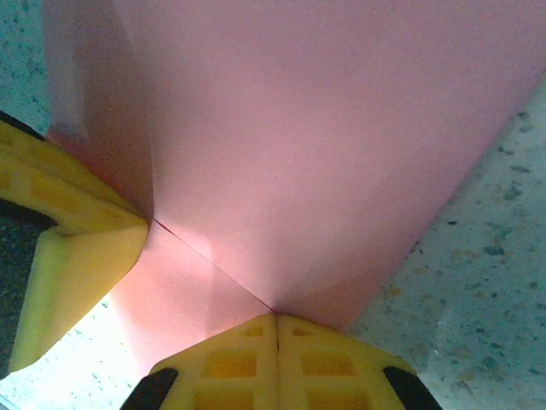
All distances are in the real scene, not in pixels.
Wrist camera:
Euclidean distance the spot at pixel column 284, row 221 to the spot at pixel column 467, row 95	0.04 m
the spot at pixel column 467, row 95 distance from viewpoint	0.06 m
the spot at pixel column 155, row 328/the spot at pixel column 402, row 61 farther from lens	The spot at pixel column 155, row 328
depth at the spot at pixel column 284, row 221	0.08 m
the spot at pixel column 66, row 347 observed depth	0.15 m
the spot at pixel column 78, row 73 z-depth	0.09 m
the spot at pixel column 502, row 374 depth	0.07 m
